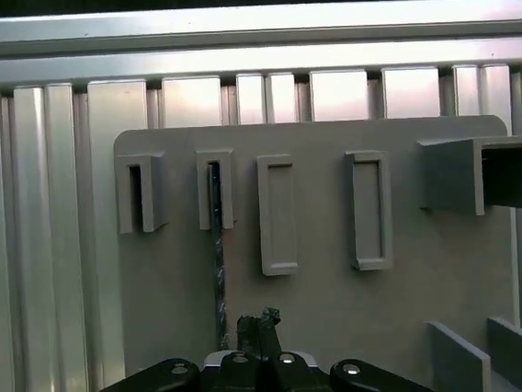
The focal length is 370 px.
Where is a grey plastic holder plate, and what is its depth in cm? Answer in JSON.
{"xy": [367, 265], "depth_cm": 17.8}
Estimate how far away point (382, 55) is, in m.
0.196
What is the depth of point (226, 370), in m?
0.107
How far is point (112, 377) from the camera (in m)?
0.193
